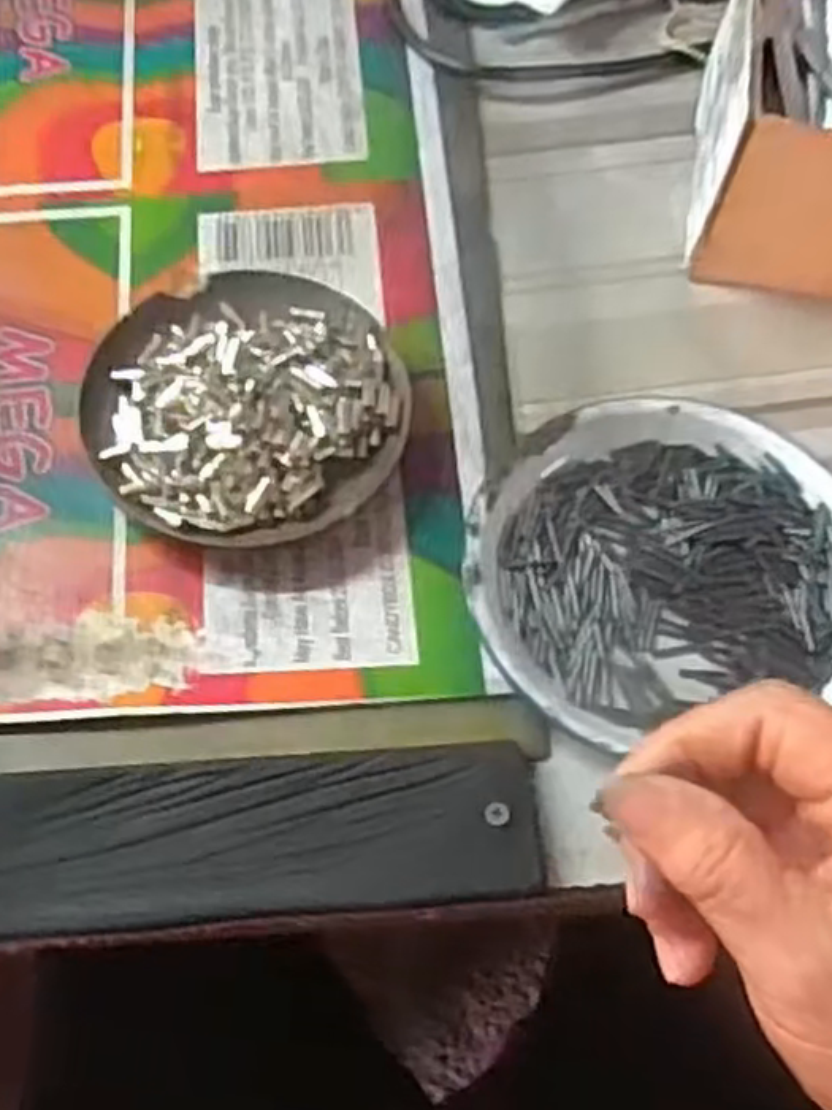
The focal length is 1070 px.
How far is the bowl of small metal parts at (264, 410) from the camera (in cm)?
38.4
